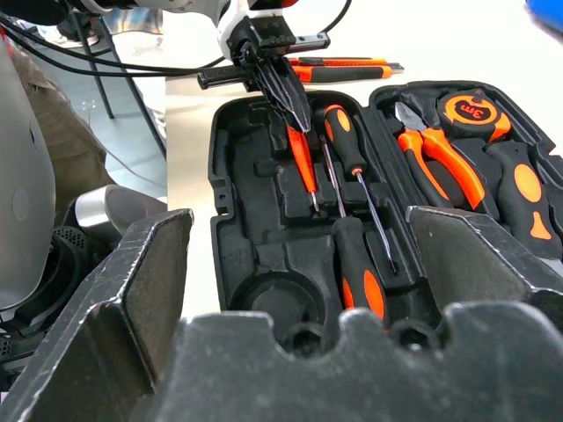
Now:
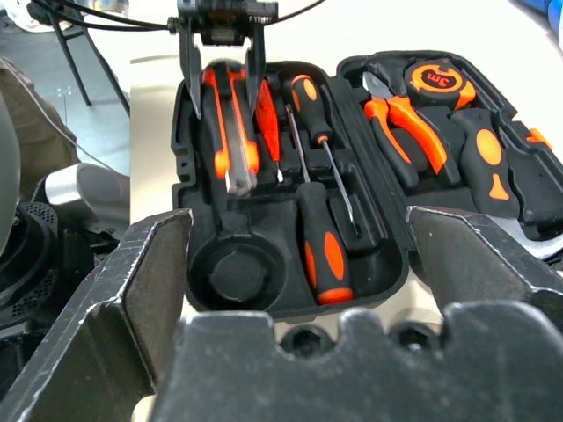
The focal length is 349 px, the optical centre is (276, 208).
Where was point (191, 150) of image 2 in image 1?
[228, 182]
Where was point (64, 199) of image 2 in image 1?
[93, 221]
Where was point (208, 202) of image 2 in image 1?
[246, 235]
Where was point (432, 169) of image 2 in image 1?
[469, 204]
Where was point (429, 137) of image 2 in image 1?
[465, 171]
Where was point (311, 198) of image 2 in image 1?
[348, 233]
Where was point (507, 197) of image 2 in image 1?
[549, 237]
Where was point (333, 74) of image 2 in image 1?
[366, 104]
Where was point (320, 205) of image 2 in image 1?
[357, 240]
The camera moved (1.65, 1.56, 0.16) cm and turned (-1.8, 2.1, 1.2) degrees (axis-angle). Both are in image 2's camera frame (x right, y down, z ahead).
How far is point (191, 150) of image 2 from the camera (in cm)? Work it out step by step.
In image 1: (228, 182)
Lens distortion: small
Corrected for the turn = (228, 182) rotated by (1.8, -2.1, -1.2) degrees = (214, 172)
Parallax in x = 214 - 191 = 23 px
Pixels from centre = 214 - 276 = -62 px
Depth = (focal length × move right - pixels from centre × move ahead) / parallax = (349 × 1.65 - (-62) × 0.16) / 23 = (575.85 - (-9.92)) / 23 = 585.77 / 23 = 25.5 cm
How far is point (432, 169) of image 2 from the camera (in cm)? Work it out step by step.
In image 1: (469, 204)
Lens distortion: small
Corrected for the turn = (469, 204) rotated by (1.8, -2.1, -1.2) degrees = (453, 189)
Parallax in x = 453 - 432 = 21 px
Pixels from centre = 453 - 276 = 177 px
Depth = (focal length × move right - pixels from centre × move ahead) / parallax = (349 × 1.65 - 177 × 0.16) / 21 = (575.85 - 28.32) / 21 = 547.53 / 21 = 26.1 cm
